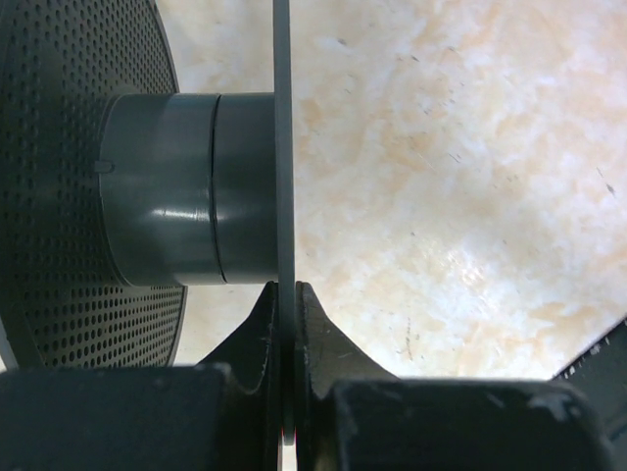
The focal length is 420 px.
Input: How far away does the dark round spool at (192, 187) sit from the point where this was shot? (Unit: millimetres)
Output: 140
Input: What depth does the camera see point (80, 221) at? (Unit: millimetres)
Output: 129
Input: From where the camera stands, is point (452, 351) or point (249, 130) closer?
Output: point (249, 130)
Input: Is point (457, 51) set back farther from the camera than point (97, 273)?
Output: Yep.
Input: How far from the camera would you say point (391, 123) is? (Unit: millimetres)
Output: 323
